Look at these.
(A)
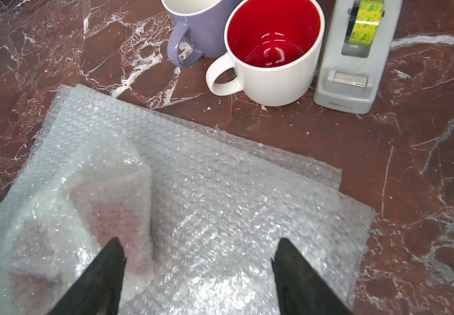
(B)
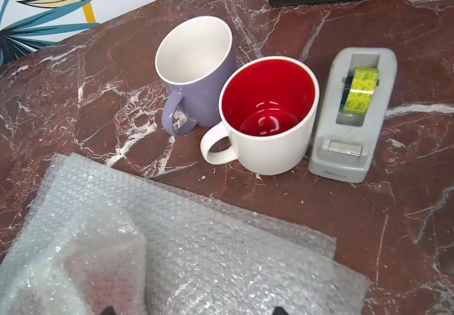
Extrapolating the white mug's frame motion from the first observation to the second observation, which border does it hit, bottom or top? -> bottom
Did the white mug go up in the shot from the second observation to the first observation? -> yes
